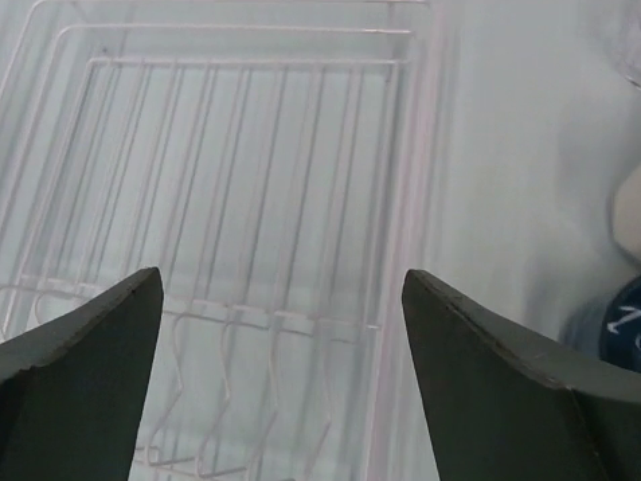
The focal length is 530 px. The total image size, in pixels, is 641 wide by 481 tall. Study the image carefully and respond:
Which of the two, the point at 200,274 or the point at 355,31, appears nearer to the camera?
the point at 200,274

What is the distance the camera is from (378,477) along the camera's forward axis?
0.33 m

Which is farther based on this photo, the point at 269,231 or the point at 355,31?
the point at 355,31

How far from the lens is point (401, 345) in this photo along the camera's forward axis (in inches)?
13.82

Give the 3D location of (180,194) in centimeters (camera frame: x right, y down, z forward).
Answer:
(-10.9, -3.6, 40.1)

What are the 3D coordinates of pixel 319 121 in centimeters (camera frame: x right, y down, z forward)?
(-0.1, -9.1, 39.9)

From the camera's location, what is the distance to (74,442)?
8.9 cm

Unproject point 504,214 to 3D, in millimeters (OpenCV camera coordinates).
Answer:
(123, -18, 362)

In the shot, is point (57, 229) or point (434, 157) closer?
point (434, 157)

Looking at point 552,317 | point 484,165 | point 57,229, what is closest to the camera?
point 552,317

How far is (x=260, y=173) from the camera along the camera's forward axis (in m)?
0.40

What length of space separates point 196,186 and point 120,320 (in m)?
0.30

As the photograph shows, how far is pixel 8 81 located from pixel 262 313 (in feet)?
1.06

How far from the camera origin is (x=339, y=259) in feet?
1.22

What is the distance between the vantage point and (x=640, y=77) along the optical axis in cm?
37.0

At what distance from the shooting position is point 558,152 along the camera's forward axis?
36.6 cm

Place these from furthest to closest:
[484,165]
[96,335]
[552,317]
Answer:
1. [484,165]
2. [552,317]
3. [96,335]

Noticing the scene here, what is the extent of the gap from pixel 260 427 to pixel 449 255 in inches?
6.74

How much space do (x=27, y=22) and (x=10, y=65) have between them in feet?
0.15

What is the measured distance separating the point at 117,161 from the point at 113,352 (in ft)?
1.12

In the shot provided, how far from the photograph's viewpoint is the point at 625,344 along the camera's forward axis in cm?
31.3

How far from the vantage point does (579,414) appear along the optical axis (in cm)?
6.4

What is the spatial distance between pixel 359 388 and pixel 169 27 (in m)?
0.33
